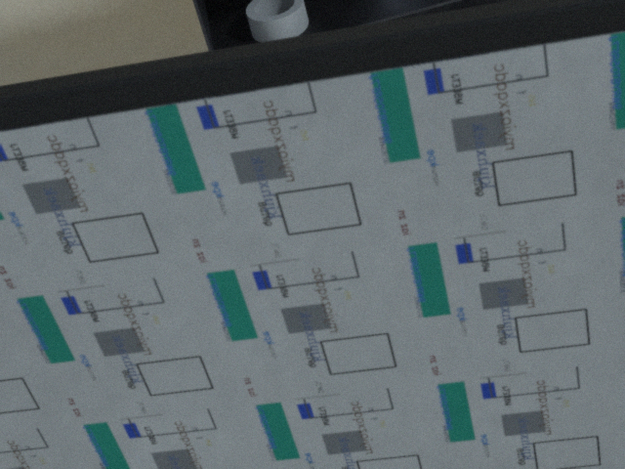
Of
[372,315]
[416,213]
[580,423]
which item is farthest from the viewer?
[580,423]

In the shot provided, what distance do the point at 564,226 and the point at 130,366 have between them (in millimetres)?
138

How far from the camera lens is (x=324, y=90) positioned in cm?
29.0

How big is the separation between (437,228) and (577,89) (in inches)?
2.17

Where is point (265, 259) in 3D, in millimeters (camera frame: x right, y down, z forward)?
(-13, 7, 328)

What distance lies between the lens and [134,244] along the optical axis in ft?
1.070

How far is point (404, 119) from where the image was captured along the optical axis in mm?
295

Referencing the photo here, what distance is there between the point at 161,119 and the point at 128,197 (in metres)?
0.028

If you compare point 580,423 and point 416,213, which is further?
point 580,423

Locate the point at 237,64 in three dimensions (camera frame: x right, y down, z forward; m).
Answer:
(-0.018, -0.041, 0.287)

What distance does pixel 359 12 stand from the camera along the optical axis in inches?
85.96

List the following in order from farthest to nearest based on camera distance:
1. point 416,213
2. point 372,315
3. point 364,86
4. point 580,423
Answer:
point 580,423 > point 372,315 > point 416,213 > point 364,86

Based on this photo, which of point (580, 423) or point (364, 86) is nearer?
point (364, 86)

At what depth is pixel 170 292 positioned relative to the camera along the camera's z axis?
1.109 feet

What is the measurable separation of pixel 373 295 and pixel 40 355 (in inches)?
4.11

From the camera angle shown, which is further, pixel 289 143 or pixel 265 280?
pixel 265 280

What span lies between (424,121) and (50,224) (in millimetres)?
107

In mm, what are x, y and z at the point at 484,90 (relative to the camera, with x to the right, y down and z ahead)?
(42, -35, 288)

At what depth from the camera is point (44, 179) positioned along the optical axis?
312 mm

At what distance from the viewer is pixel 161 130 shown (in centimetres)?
30.0

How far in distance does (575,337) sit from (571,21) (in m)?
0.107

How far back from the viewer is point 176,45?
2.727 m

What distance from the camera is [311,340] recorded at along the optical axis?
0.349m
